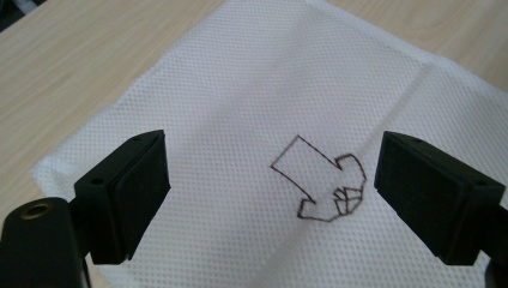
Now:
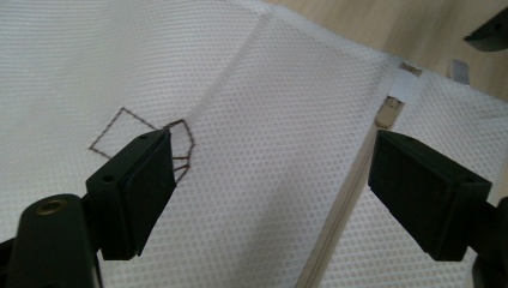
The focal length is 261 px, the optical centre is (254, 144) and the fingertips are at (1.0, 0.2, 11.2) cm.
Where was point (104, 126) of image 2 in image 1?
[282, 149]
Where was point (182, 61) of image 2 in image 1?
[350, 100]
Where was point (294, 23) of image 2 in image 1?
[457, 76]
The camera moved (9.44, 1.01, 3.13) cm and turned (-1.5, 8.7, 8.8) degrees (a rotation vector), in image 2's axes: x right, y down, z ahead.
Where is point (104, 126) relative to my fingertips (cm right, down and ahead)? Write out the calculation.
Same point in image 1: (282, 149)
Lens distortion: small
Without the rotation = (282, 149) rotated by (1.5, -8.7, -8.8) degrees = (242, 141)
Disparity in x = 242 - 104 = 138 px
Pixels from centre = 242 - 254 = -12 px
Depth = (focal length * move right - pixels from centre * move ahead) / disparity = (261 * 9.44 - (-12) * 3.13) / 138 = (2463.84 - (-37.56)) / 138 = 2501.4 / 138 = 18.1 cm
Right of the camera = (x - centre x) * depth / focal length = (104 - 254) * 18.1 / 261 = -10.4 cm
Down from the camera = (y - centre y) * depth / focal length = (126 - 144) * 18.1 / 261 = -1.2 cm
Offset = (right, down, depth) - fingertips = (-10.4, -1.2, 18.1) - (1.0, 0.2, 11.2) = (-11.4, -1.4, 6.9) cm
Between the fingers? no
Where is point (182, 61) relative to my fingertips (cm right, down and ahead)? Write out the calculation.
Same point in image 1: (350, 100)
Lens distortion: small
Without the rotation = (350, 100) rotated by (1.5, -8.7, -8.8) degrees = (300, 84)
Disparity in x = 300 - 182 = 118 px
Pixels from centre = 300 - 254 = 46 px
Depth = (focal length * move right - pixels from centre * move ahead) / disparity = (261 * 9.44 - 46 * 3.13) / 118 = (2463.84 - 143.98) / 118 = 2319.86 / 118 = 19.7 cm
Right of the camera = (x - centre x) * depth / focal length = (182 - 254) * 19.7 / 261 = -5.4 cm
Down from the camera = (y - centre y) * depth / focal length = (61 - 144) * 19.7 / 261 = -6.3 cm
Offset = (right, down, depth) - fingertips = (-5.4, -6.3, 19.7) - (1.0, 0.2, 11.2) = (-6.4, -6.5, 8.5) cm
Between the fingers? no
